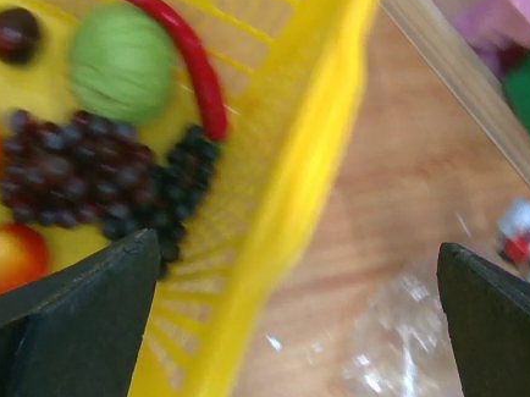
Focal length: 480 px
Is the fingertip distance to the small dark fruit near (11, 33) shorter than 60 cm? Answer yes or no. It may not be in the frame, in which case answer N/A. Answer: Yes
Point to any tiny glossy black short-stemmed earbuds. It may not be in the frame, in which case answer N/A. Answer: N/A
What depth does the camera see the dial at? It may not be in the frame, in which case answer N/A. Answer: N/A
how far ahead of the gripper tips is the light-green ball along its axis
It may not be in the frame, in which case answer N/A. Answer: Approx. 21.9 cm
